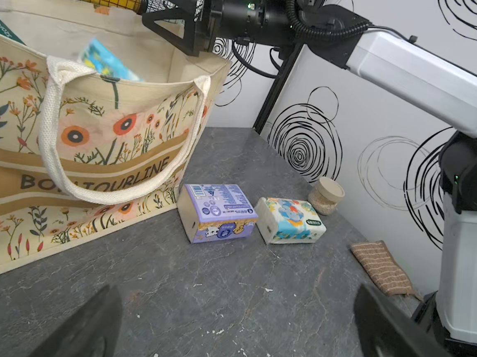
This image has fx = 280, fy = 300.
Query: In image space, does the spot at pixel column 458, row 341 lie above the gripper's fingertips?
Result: No.
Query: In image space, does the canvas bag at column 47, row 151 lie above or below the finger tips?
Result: In the image, the canvas bag at column 47, row 151 is above the finger tips.
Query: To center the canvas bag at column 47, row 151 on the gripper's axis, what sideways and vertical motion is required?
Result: Go 172 mm to the left and 35 mm down.
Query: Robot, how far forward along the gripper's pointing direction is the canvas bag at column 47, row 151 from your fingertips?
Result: 156 mm ahead.
